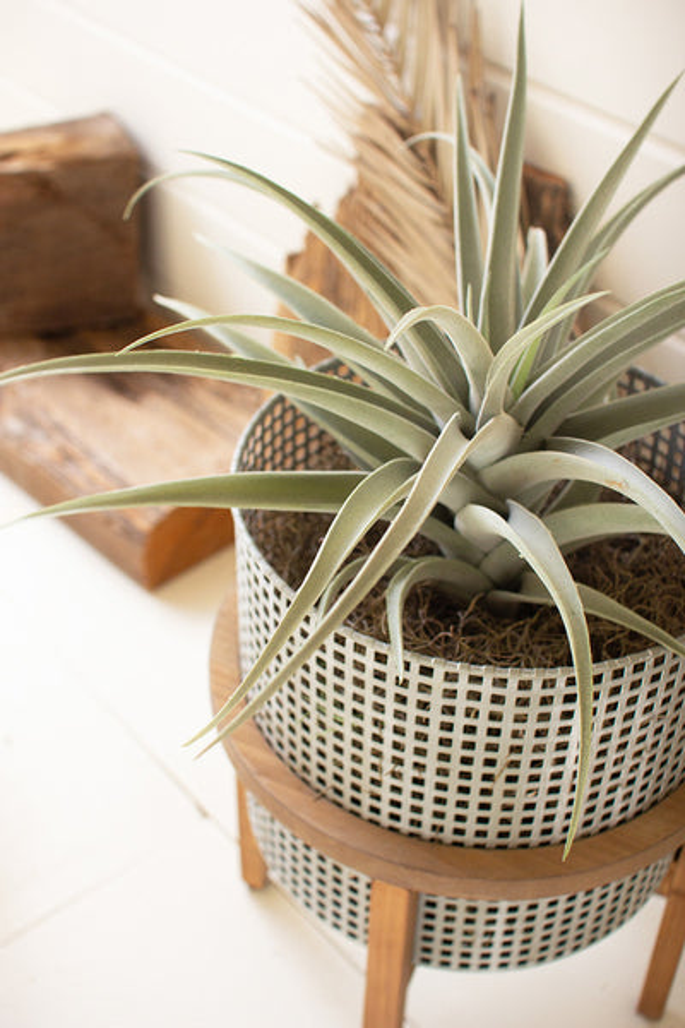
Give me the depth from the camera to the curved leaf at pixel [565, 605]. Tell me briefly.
Approximately 82 centimetres.
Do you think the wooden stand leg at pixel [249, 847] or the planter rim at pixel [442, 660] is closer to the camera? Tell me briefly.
I'd say the planter rim.
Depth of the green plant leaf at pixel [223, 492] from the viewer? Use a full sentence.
The camera is 90 centimetres from the green plant leaf at pixel [223, 492].
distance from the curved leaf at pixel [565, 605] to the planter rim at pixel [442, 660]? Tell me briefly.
~10 centimetres
